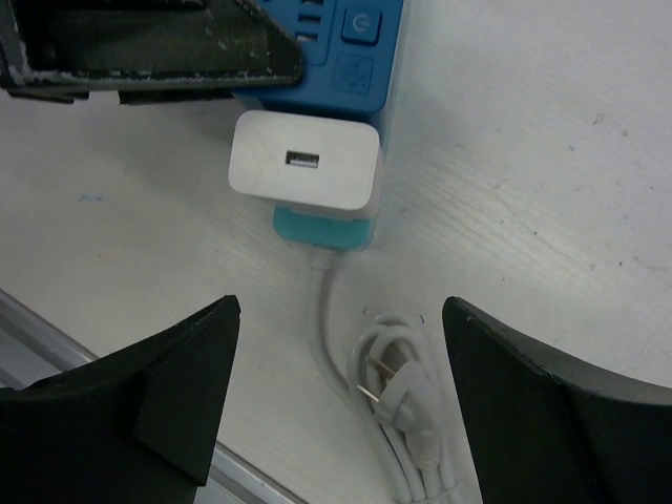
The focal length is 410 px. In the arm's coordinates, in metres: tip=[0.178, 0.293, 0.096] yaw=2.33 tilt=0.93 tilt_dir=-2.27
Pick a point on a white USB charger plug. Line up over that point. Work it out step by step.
White USB charger plug: at (303, 162)
Going straight down, the gripper lands at: (364, 297)
Offset right in the picture ≈ -0.013 m
Offset up in the picture ≈ 0.052 m
Picture right, in the arm's axes = (cos(yaw), sin(yaw)) = (cos(2.33), sin(2.33)) = (-0.688, 0.725)
Picture up, in the arm's axes = (-sin(yaw), cos(yaw)) = (-0.725, -0.688)
Move = offset right × picture right + offset up × picture up = -0.013 × (-0.688, 0.725) + 0.052 × (-0.725, -0.688) = (-0.029, -0.045) m
Target = tip + move = (0.178, 0.293) + (-0.029, -0.045) = (0.149, 0.248) m
Length of the move = √((-0.029)² + (-0.045)²) = 0.054 m
Lined up before the move (within 0.02 m)? 0.054 ≥ 0.02, so no
